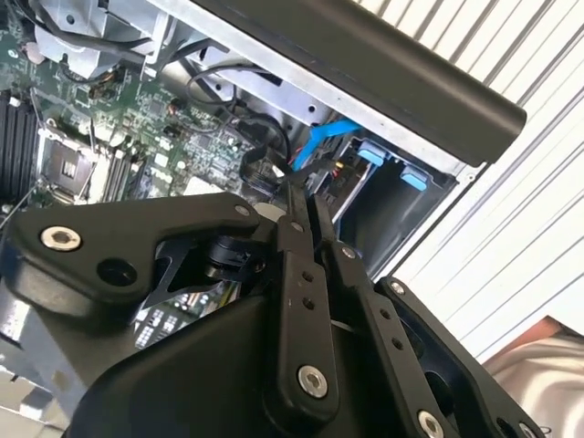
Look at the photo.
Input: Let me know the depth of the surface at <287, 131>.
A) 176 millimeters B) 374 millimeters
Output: B) 374 millimeters
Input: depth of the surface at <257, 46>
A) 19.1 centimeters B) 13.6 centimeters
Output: A) 19.1 centimeters
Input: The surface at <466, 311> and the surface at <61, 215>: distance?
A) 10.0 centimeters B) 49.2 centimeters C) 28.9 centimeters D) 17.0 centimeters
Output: B) 49.2 centimeters
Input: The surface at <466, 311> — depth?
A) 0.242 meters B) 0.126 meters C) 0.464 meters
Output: C) 0.464 meters
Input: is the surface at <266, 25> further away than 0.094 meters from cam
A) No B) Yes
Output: B) Yes
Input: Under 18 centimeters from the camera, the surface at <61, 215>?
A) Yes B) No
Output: A) Yes
